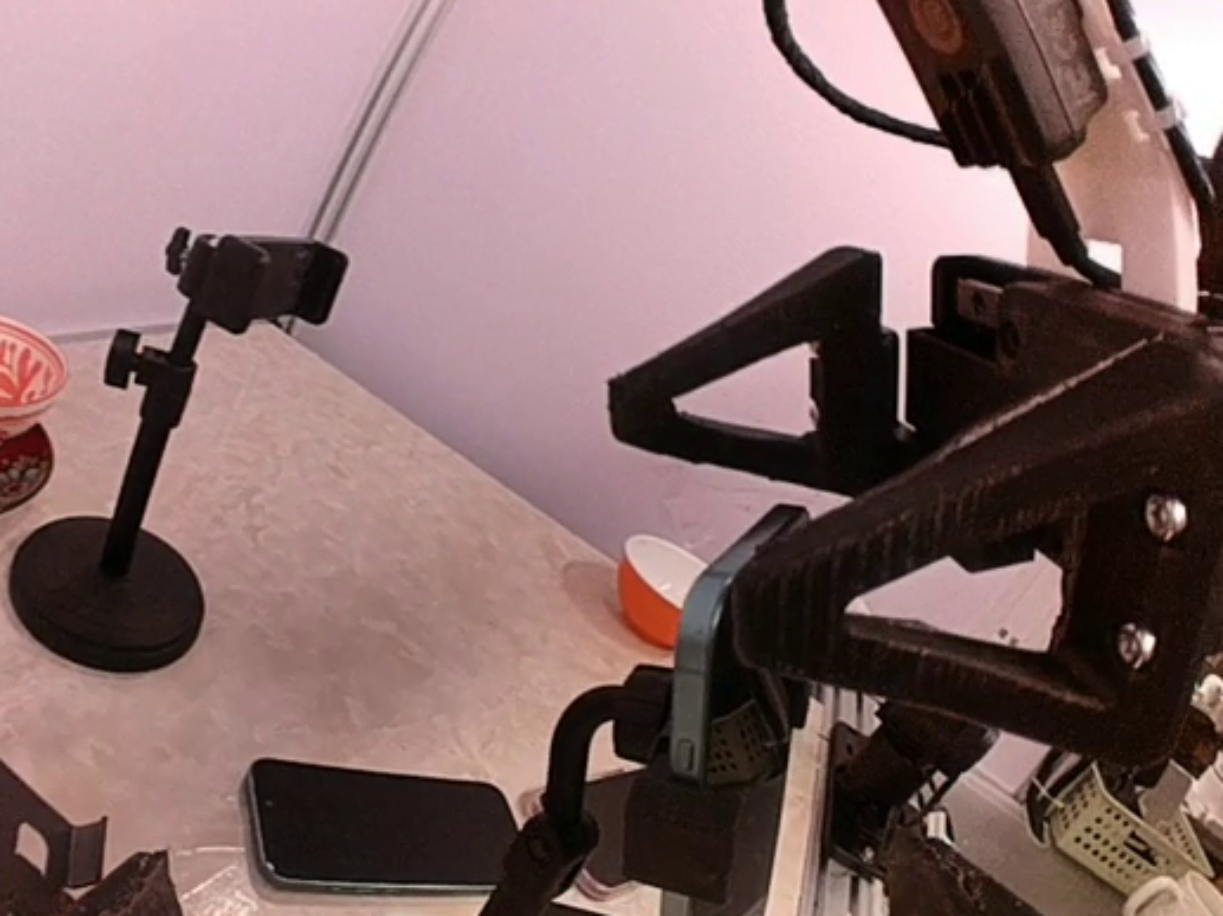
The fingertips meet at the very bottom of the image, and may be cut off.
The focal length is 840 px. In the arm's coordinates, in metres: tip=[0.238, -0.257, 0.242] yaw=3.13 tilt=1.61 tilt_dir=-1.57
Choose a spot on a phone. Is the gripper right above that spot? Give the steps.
Phone: at (337, 829)
Where the gripper would land: below the picture
Error right in the picture: about 0.014 m
Error up in the picture: about 0.203 m
Picture right, in the arm's axes = (cos(yaw), sin(yaw)) = (cos(3.13), sin(3.13)) = (-1.000, 0.012)
Picture up, in the arm's axes = (-sin(yaw), cos(yaw)) = (-0.012, -1.000)
Move = error right * picture right + error up * picture up = 0.014 * (-1.000, 0.012) + 0.203 * (-0.012, -1.000) = (-0.016, -0.203) m
New position = tip + move = (0.238, -0.257) + (-0.016, -0.203) = (0.222, -0.460) m
Distance to move = sqrt((-0.016)^2 + (-0.203)^2) = 0.204 m
Lined up (within 0.02 m)? 0.204 >= 0.02, so no
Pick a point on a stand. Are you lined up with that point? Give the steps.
Stand: at (105, 592)
Where the gripper would land: below the picture
Error right in the picture: about -0.140 m
Error up in the picture: about 0.280 m
Picture right, in the arm's axes = (cos(yaw), sin(yaw)) = (cos(3.13), sin(3.13)) = (-1.000, 0.012)
Picture up, in the arm's axes = (-sin(yaw), cos(yaw)) = (-0.012, -1.000)
Move = error right * picture right + error up * picture up = -0.140 * (-1.000, 0.012) + 0.280 * (-0.012, -1.000) = (0.137, -0.282) m
New position = tip + move = (0.238, -0.257) + (0.137, -0.282) = (0.375, -0.539) m
Distance to move = sqrt(0.137^2 + (-0.282)^2) = 0.314 m
Lined up (within 0.02 m)? 0.314 >= 0.02, so no
